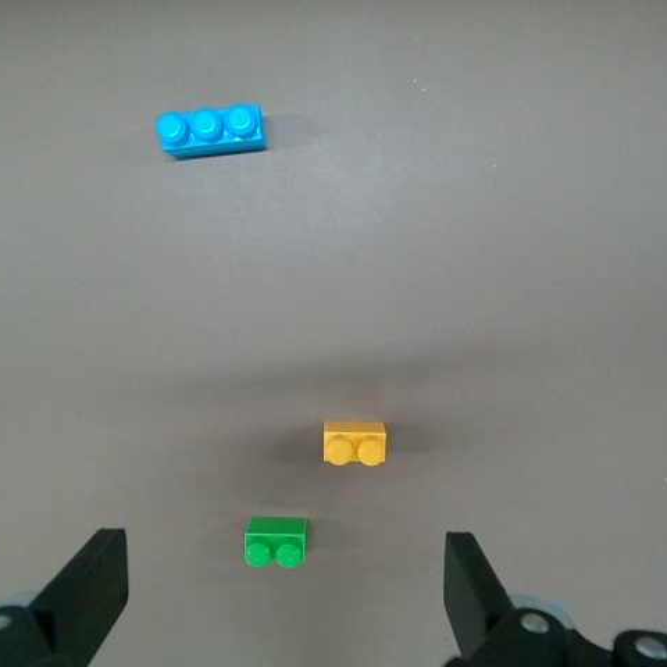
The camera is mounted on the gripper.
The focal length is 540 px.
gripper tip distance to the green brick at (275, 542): 17 inches.
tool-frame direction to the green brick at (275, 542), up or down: Down.
